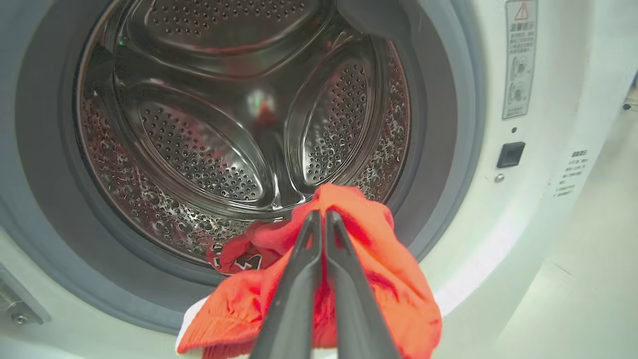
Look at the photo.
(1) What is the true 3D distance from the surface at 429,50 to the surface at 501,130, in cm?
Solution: About 8.8 centimeters
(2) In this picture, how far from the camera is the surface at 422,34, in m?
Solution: About 0.139 meters
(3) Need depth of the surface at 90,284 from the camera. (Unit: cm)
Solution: About 16.3 centimeters
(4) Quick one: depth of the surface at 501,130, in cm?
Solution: About 17.8 centimeters
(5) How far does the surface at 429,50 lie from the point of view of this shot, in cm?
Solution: About 14.4 centimeters
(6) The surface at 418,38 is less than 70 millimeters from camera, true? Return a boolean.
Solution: False
